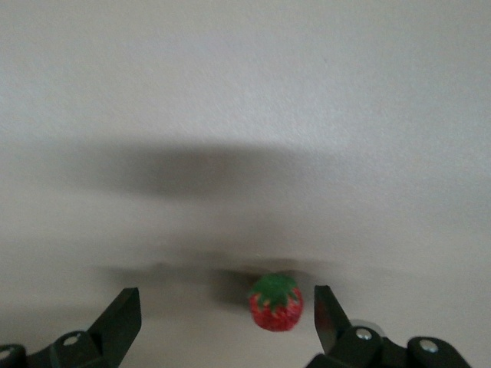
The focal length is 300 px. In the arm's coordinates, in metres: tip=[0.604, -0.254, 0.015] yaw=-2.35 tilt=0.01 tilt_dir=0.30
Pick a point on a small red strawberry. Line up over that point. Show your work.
Small red strawberry: at (275, 297)
Where the gripper would land: (229, 280)
Gap right in the picture: about 0.026 m
Gap up in the picture: about -0.001 m
Picture right, in the arm's axes = (cos(yaw), sin(yaw)) = (cos(-2.35), sin(-2.35)) = (-0.703, -0.711)
Picture up, in the arm's axes = (-sin(yaw), cos(yaw)) = (0.711, -0.703)
Move = gap right * picture right + gap up * picture up = 0.026 * (-0.703, -0.711) + (-0.001) * (0.711, -0.703) = (-0.019, -0.018) m
Goal = tip + move = (0.604, -0.254) + (-0.019, -0.018) = (0.585, -0.272) m
Length of the move = sqrt((-0.019)^2 + (-0.018)^2) = 0.026 m
Lined up before moving (within 0.02 m)? 0.026 >= 0.02, so no
